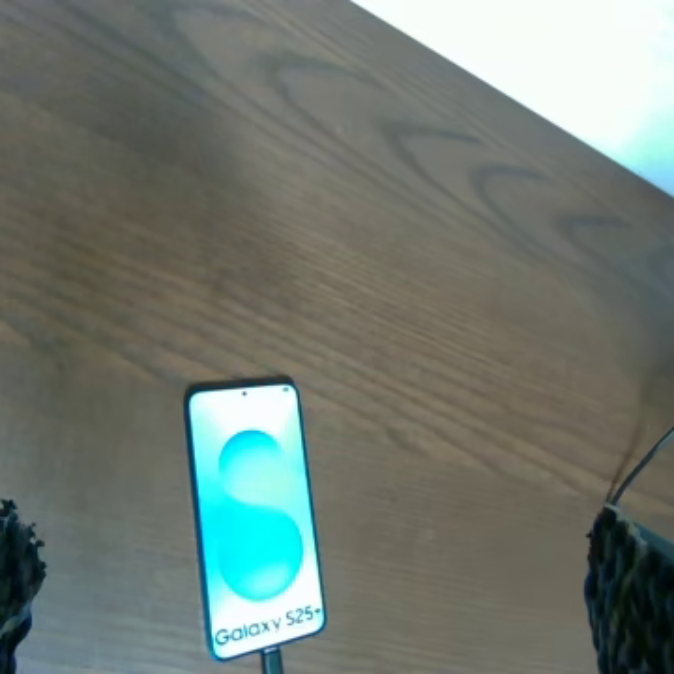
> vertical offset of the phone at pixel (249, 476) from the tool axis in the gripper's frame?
down by 16.9 centimeters
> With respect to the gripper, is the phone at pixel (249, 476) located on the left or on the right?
left
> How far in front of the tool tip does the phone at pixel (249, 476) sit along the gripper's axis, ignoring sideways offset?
22.7 centimeters
